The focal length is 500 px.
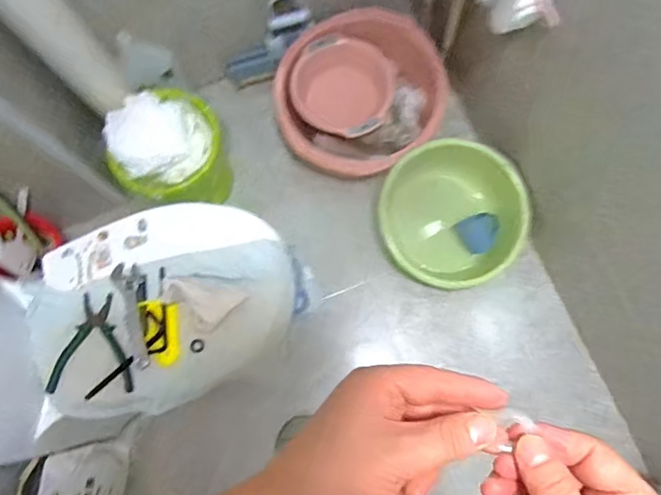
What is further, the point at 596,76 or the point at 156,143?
the point at 156,143

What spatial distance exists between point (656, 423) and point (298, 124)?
1022 mm

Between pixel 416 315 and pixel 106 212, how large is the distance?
2.791 feet

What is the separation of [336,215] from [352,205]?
48 mm

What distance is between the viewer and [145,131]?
1.180 m

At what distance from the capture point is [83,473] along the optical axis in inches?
42.06

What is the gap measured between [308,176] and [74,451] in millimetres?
817

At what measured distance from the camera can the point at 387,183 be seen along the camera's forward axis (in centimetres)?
118.5

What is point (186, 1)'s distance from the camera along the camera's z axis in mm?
1162

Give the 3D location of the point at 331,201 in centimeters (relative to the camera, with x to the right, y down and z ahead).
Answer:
(0.3, -11.7, 128.9)

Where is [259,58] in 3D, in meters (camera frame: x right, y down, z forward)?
(-0.189, -0.502, 1.337)

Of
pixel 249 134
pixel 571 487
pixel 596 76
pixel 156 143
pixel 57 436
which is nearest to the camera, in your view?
pixel 571 487

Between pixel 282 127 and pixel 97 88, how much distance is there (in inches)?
17.52

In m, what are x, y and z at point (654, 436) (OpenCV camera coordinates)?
(0.651, 0.381, 1.012)

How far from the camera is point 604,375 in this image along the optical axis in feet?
3.719

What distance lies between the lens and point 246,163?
134.3cm

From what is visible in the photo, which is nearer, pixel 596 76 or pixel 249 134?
pixel 596 76

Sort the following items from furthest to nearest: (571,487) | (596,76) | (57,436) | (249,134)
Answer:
1. (249,134)
2. (57,436)
3. (596,76)
4. (571,487)

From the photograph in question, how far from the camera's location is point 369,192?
1.274m

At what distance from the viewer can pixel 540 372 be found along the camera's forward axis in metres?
1.204

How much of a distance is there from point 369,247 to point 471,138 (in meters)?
0.407

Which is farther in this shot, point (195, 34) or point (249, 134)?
point (249, 134)

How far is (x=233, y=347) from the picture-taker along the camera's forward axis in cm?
86.1
